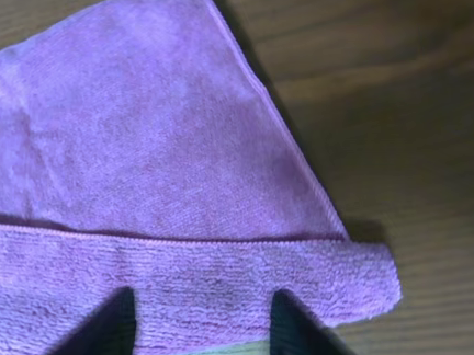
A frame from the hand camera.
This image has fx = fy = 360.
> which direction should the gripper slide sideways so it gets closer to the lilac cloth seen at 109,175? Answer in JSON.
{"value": "left"}
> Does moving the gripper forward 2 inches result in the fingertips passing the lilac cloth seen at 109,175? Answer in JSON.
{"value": false}
